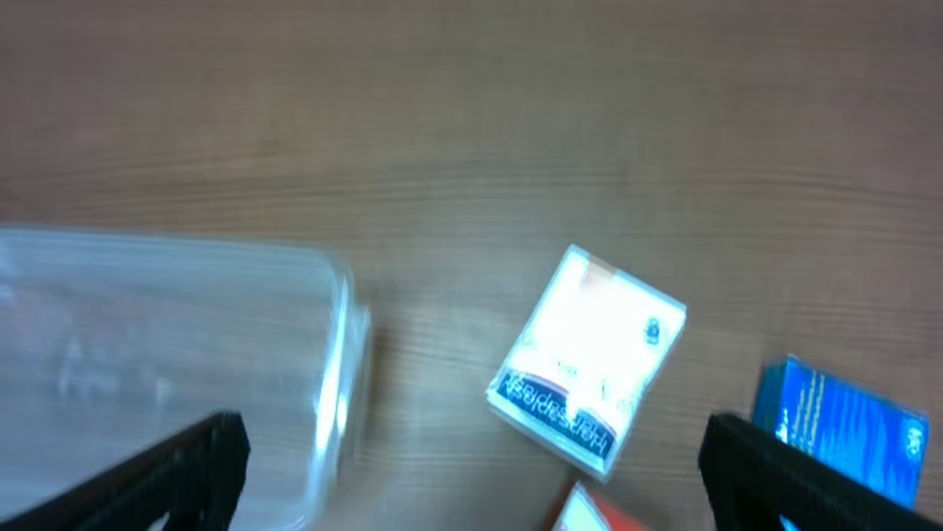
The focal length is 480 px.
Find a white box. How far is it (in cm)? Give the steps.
Position in the image: (590, 362)
Endpoints: (525, 326), (644, 394)
Apparent size = sqrt((644 - 525)**2 + (394 - 326)**2) = 137 px
Physical size ~ 7.8 cm
Depth = focal length * physical size / apparent size = 480 * 7.8 / 137 = 27.3 cm
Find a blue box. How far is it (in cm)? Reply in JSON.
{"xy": [840, 434], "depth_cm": 27.2}
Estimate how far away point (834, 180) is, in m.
0.348
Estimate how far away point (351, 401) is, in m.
0.318
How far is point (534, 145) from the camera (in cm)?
36.6
